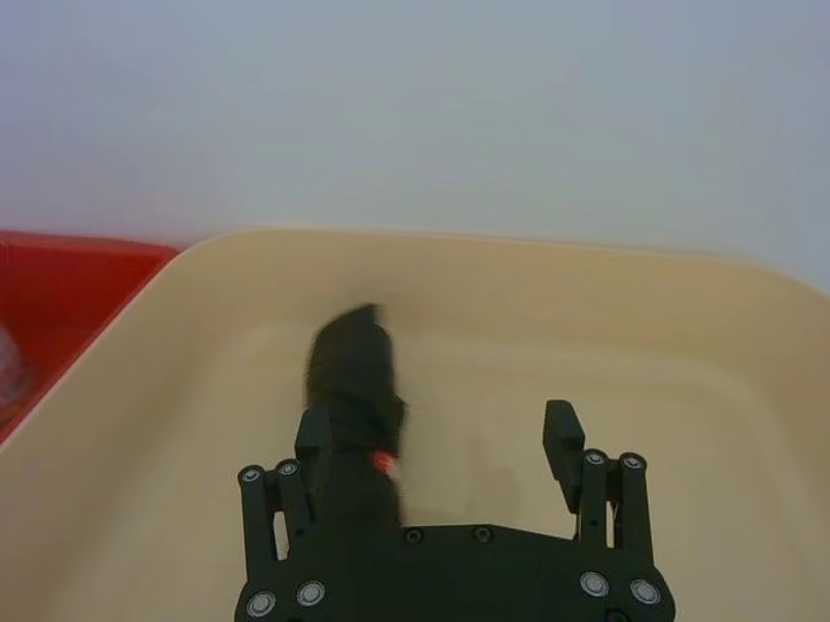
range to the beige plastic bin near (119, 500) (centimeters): 23.8
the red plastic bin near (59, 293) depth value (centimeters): 32.3
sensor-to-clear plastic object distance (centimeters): 28.0
